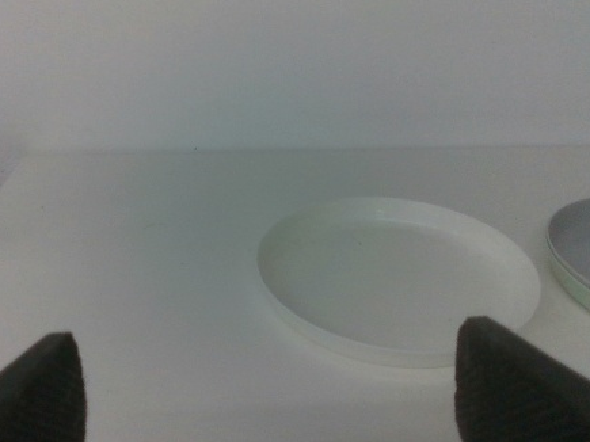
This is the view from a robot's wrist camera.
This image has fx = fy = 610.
Check: the point at (543, 293) nearer than 0.2 m to camera? Format: JSON
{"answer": false}

What's the depth to the white bowl at (398, 275)? I need it in m. Round it. Format: JSON
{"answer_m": 0.43}

Tell me the distance between the camera and the point at (339, 380). I need it in m. Round it. Format: JSON
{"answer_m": 0.34}

Tell me how much more distant the point at (311, 156) is than the point at (551, 369). I need it in m. Round it. Format: JSON
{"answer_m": 0.53}

Please tell me the depth of the point at (19, 60) as seen from the camera. I need it in m. Round it. Format: JSON
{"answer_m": 0.57}

What's the camera's distance to the point at (343, 354)? I need it in m. Round it. Format: JSON
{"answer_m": 0.36}

What's the distance from my viewpoint to the point at (45, 395)? I need it in m. Round it. Format: JSON
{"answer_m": 0.10}

